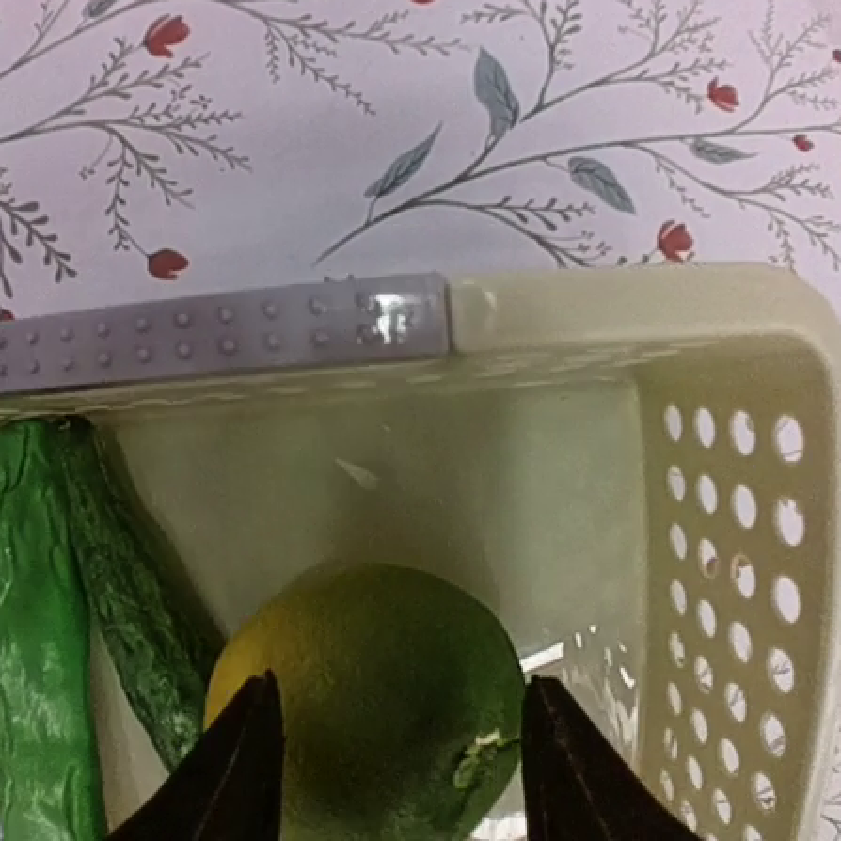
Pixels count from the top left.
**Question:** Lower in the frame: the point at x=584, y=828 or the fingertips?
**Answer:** the point at x=584, y=828

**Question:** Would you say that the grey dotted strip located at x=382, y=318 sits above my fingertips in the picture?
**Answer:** yes

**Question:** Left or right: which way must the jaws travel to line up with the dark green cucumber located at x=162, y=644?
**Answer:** left

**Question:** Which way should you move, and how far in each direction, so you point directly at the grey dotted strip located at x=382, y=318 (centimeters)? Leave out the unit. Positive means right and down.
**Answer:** [+0, -6]

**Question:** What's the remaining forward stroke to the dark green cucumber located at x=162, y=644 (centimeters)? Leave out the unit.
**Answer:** 4

